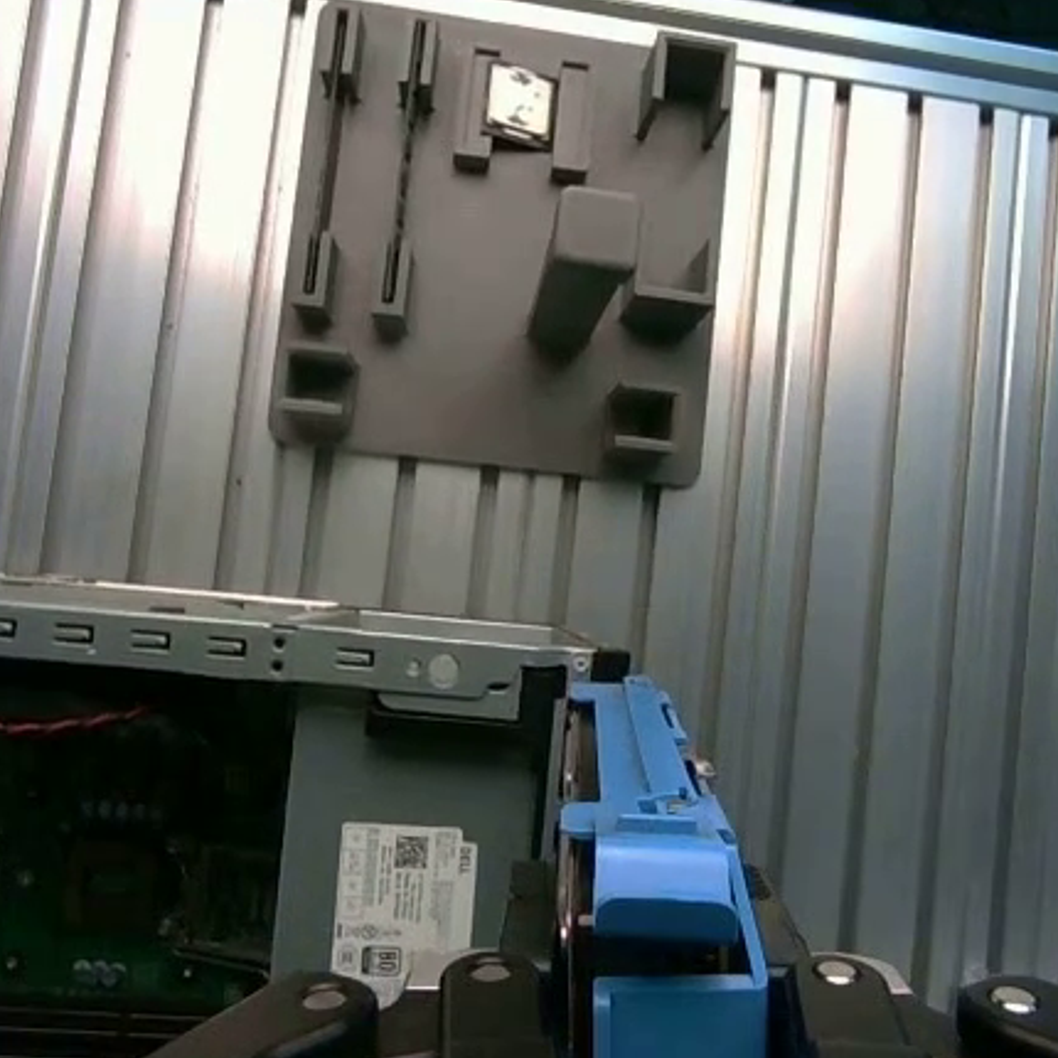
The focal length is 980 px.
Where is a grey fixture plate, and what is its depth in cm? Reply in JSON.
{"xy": [495, 244], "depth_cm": 46.9}
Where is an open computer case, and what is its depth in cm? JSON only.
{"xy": [163, 628], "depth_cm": 28.5}
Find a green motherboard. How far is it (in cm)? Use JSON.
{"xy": [38, 909], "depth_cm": 42.0}
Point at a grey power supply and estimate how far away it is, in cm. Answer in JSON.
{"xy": [397, 872], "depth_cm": 30.3}
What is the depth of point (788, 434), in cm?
48.9
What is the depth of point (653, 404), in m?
0.448
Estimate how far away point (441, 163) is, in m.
0.468
